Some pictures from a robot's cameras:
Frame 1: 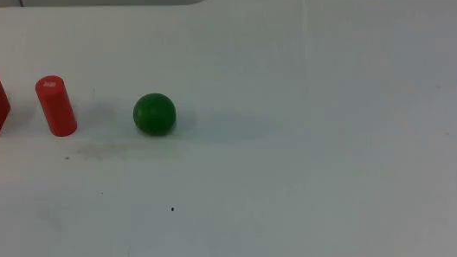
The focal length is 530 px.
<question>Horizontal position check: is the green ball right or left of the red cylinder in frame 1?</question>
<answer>right</answer>
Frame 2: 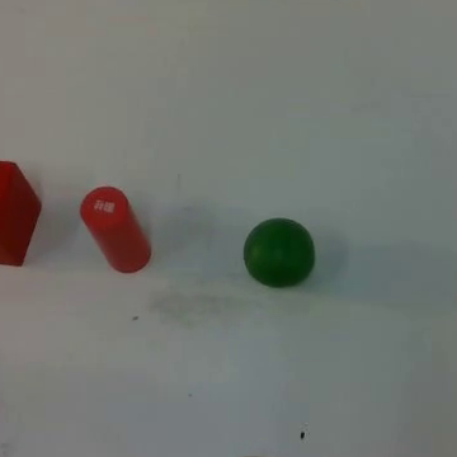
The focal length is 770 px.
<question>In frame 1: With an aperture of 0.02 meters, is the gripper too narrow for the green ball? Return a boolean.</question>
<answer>true</answer>
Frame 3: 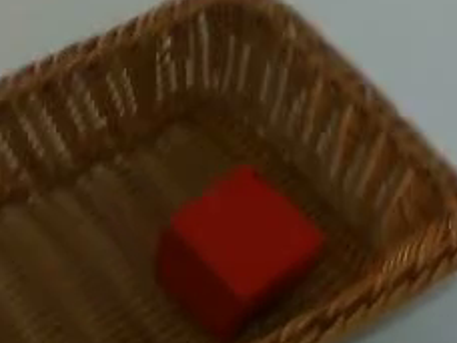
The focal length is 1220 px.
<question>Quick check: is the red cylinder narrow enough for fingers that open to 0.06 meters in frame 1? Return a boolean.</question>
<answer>true</answer>
